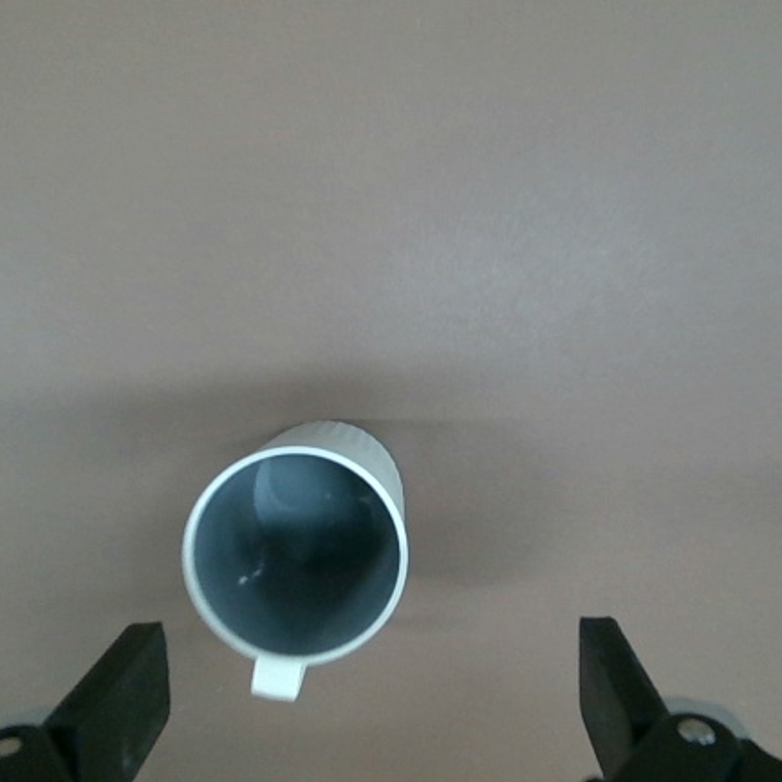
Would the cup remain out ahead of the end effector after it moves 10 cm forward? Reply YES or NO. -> YES
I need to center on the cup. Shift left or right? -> left
